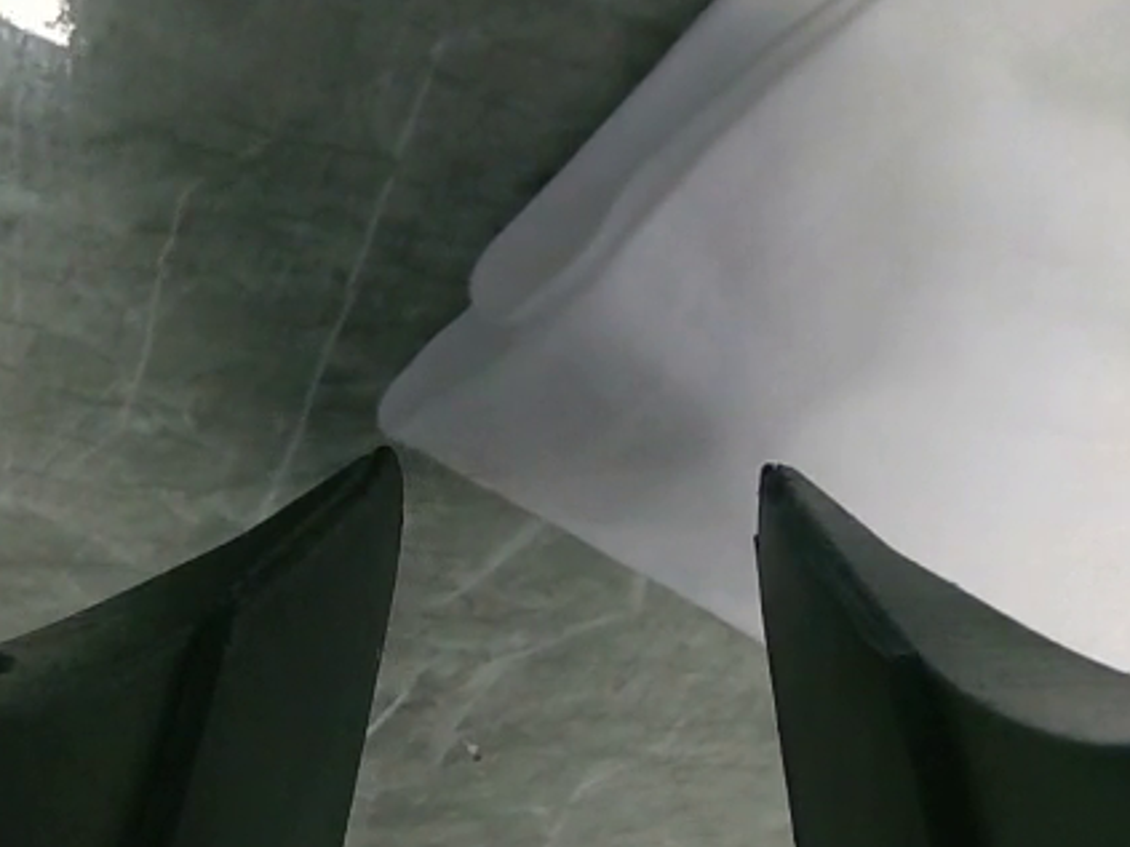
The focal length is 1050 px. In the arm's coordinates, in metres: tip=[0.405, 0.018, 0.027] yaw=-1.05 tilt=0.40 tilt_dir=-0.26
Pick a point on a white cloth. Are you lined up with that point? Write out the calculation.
White cloth: at (1035, 212)
Where the gripper would land: (553, 421)
Error right in the picture ≈ 0.076 m
Error up in the picture ≈ 0.027 m
Picture right, in the arm's axes = (cos(yaw), sin(yaw)) = (cos(-1.05), sin(-1.05)) = (0.498, -0.867)
Picture up, in the arm's axes = (-sin(yaw), cos(yaw)) = (0.867, 0.498)
Move = error right × picture right + error up × picture up = 0.076 × (0.498, -0.867) + 0.027 × (0.867, 0.498) = (0.061, -0.052) m
Goal = tip + move = (0.405, 0.018) + (0.061, -0.052) = (0.466, -0.034) m
Distance to move = √(0.061² + (-0.052)²) = 0.080 m
Lined up (within 0.02 m)? 0.080 ≥ 0.02, so no
